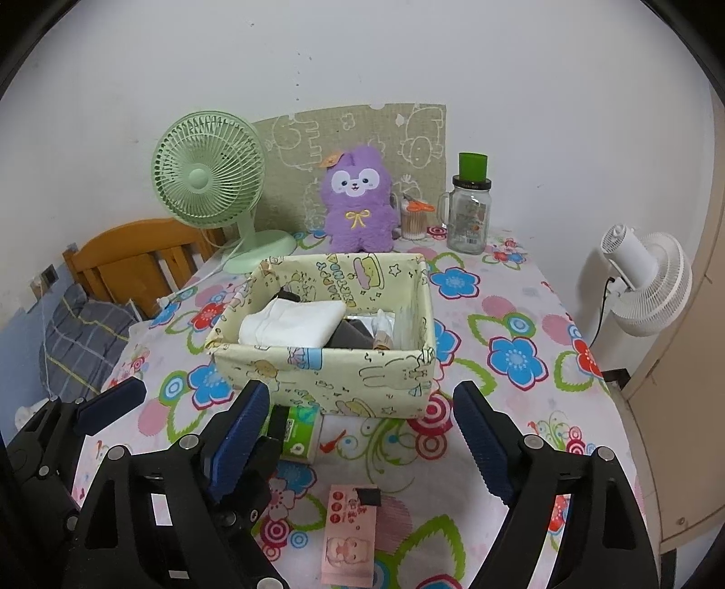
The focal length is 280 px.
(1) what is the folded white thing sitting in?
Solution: the cartoon-print box
(2) How far away from the viewer does the fluffy purple plush bunny near column 358, row 204 sit? In centimetres, please. A rough figure will do. Spell it out.
Solution: forty-eight centimetres
(3) How far away from the viewer does the pale yellow cartoon-print fabric box near column 363, row 376 sit? In centimetres, please. A rough figure will do. Spell it out.
Solution: twenty-one centimetres
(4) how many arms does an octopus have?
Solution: an octopus has eight arms.
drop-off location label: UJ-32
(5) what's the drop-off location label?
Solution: the drop-off location label is UJ-32.
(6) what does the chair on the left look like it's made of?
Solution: wood
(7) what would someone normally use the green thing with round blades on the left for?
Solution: it's a fan, used to blow air and cool people down.
